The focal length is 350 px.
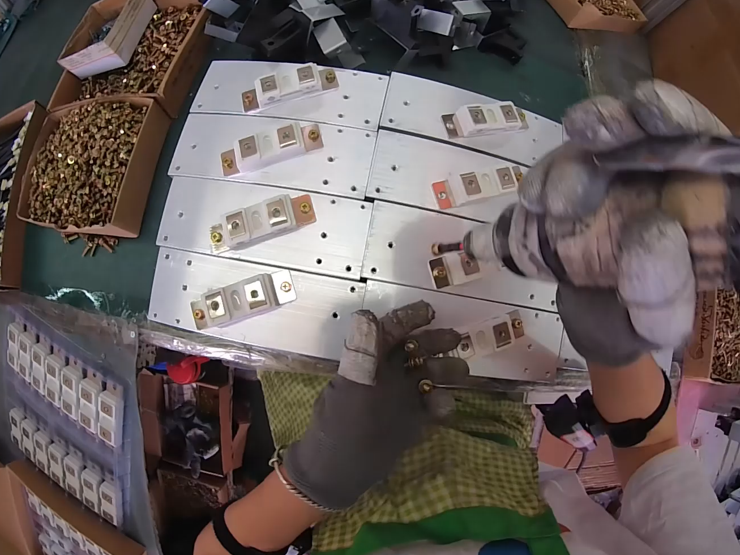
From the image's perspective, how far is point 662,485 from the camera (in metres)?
0.155

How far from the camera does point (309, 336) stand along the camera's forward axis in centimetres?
27.7

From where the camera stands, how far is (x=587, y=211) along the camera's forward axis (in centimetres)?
9.2

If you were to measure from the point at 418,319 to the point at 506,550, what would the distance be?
17.4 centimetres

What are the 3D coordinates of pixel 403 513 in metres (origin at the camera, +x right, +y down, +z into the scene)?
(0.023, 0.181, 0.222)

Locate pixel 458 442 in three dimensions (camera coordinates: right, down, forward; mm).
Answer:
(78, 148, 281)

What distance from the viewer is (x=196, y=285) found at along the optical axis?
0.273 meters

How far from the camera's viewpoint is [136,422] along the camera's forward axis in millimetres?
297

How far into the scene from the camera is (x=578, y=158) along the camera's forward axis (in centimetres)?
9.3

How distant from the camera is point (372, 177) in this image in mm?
290

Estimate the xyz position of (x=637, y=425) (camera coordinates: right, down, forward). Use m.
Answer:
(0.208, 0.117, 0.194)

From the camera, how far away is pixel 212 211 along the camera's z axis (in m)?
0.282

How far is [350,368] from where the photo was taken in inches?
7.53
